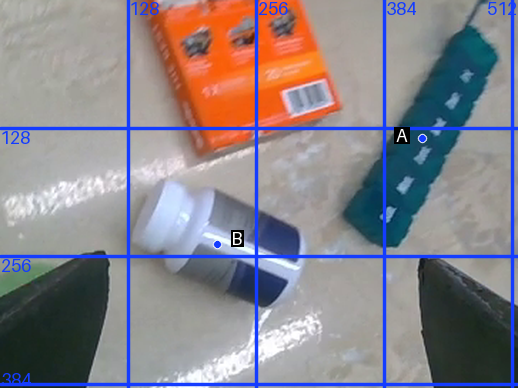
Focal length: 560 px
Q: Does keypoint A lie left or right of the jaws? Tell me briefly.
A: Should be right.
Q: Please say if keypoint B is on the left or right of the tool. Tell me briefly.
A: Left, as far as I can tell.
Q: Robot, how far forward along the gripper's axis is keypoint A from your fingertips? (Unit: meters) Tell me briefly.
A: Estimated 0.204 meters.
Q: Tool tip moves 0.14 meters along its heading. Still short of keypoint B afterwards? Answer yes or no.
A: no
